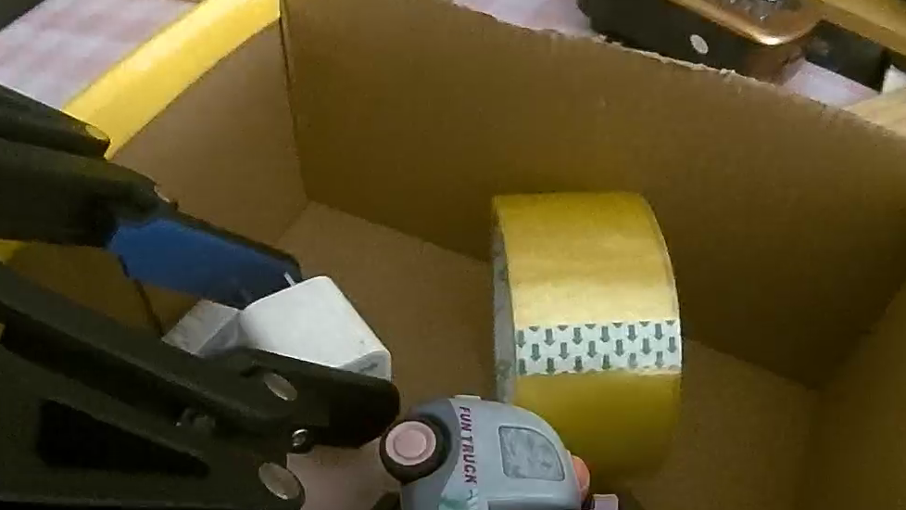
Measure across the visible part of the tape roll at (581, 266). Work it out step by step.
Actual size ≈ 7.8 cm
Opposite edges: (585, 193), (591, 473)
Apparent size = sqrt((591 - 585)^2 + (473 - 193)^2) = 280 px
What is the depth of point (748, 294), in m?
0.226
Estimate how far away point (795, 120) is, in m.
0.174
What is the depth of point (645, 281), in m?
0.172
